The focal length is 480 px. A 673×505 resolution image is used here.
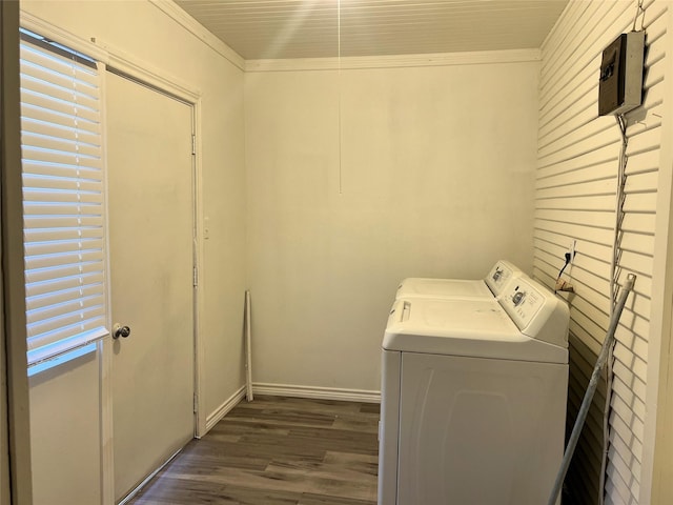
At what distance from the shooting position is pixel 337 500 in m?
2.41

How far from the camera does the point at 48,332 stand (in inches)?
70.1

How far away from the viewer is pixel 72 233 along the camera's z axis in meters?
1.87

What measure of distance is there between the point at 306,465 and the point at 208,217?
1.62 m

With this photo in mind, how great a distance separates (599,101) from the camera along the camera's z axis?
5.67 feet

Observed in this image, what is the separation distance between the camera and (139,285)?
94.0 inches

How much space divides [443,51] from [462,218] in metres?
1.16

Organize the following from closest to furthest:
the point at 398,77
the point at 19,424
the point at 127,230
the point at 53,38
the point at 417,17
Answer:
the point at 19,424 → the point at 53,38 → the point at 127,230 → the point at 417,17 → the point at 398,77

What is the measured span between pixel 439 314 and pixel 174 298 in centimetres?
150

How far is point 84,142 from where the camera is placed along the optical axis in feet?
6.33

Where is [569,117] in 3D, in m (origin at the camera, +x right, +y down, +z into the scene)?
(1.17, -0.68, 2.41)

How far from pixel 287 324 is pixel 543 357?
230cm

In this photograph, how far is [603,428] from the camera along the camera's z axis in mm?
1782

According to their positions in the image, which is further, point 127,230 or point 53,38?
point 127,230

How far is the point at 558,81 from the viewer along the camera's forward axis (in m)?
2.66

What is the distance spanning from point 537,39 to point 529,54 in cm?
17

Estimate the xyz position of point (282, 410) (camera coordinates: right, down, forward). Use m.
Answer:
(-0.39, 1.15, 3.47)

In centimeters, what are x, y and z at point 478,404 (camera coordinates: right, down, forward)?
(53, 57, 178)

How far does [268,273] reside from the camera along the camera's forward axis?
371cm

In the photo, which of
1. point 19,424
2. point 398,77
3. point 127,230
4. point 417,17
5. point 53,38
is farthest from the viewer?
point 398,77

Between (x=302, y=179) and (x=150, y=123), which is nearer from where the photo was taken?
(x=150, y=123)

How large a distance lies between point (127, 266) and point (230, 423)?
1486 mm
